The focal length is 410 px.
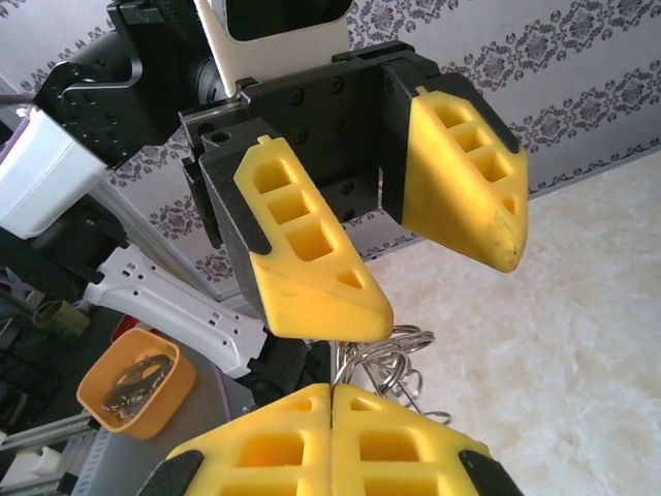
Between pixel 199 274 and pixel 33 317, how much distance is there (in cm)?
288.1

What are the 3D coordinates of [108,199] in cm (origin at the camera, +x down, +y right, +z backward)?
(-9.1, -38.7, -70.4)

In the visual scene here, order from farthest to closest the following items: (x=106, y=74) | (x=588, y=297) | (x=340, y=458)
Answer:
(x=588, y=297), (x=106, y=74), (x=340, y=458)

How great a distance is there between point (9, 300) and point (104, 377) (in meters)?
2.771

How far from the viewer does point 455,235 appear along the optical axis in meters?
0.143

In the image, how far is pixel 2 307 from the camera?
290.8 cm

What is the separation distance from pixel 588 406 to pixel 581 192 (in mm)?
340

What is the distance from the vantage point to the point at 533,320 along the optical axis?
1.673 ft

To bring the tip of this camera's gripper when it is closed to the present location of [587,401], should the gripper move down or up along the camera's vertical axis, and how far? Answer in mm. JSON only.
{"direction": "down", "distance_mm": 120}

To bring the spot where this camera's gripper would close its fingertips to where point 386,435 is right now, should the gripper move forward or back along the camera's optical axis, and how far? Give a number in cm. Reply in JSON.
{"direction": "back", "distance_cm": 2.2}

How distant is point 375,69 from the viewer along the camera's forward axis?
0.145 meters

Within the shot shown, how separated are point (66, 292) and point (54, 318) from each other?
9.845 feet

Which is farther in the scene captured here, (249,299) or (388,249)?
(388,249)

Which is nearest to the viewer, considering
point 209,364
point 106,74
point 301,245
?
point 301,245

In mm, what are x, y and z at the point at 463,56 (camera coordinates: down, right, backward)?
(-281, 190, -578)

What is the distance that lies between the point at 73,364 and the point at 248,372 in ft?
9.236

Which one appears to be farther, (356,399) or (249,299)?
(249,299)

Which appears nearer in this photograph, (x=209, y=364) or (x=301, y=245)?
(x=301, y=245)

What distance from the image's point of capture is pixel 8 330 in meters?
2.972

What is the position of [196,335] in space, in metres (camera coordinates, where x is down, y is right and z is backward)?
(0.092, -0.148, -0.448)

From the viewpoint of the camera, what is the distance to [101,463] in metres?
0.700

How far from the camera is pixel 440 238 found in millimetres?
153

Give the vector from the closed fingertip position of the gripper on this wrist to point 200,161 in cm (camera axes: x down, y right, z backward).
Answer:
(-6.2, -3.8, -2.4)

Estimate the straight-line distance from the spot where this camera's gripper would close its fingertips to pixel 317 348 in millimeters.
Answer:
556

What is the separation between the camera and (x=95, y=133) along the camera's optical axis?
0.236 metres

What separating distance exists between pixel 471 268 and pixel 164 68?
0.514 m

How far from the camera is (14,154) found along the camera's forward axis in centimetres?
28.3
